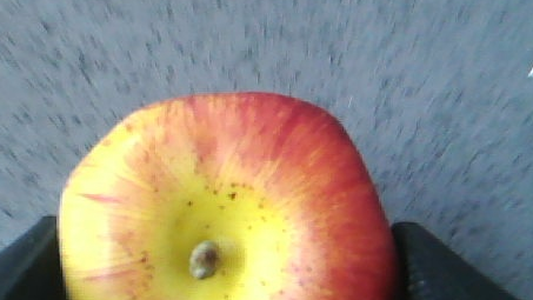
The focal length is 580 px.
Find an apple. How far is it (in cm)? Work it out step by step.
Position in the image: (228, 258)
Edges: (61, 255), (395, 255)
Size in the image = 395 - 61 = 334 px
Actual size ≈ 6.0 cm
Distance = focal length × actual size / size in the image = 580 × 6.0 / 334 = 10.4 cm
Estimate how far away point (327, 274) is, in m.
0.10
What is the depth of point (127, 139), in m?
0.11
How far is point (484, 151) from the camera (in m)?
0.23
